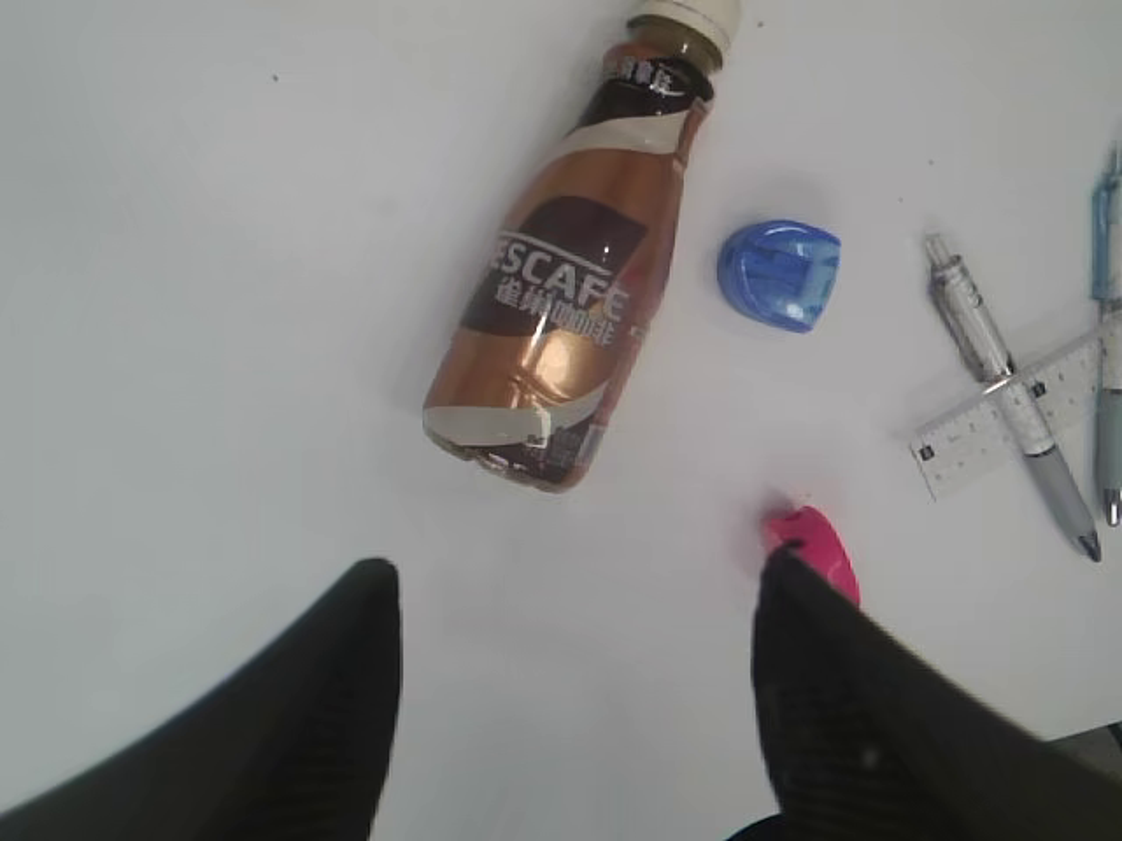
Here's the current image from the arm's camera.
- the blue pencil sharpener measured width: 0.042 m
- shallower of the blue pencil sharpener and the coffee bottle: the coffee bottle
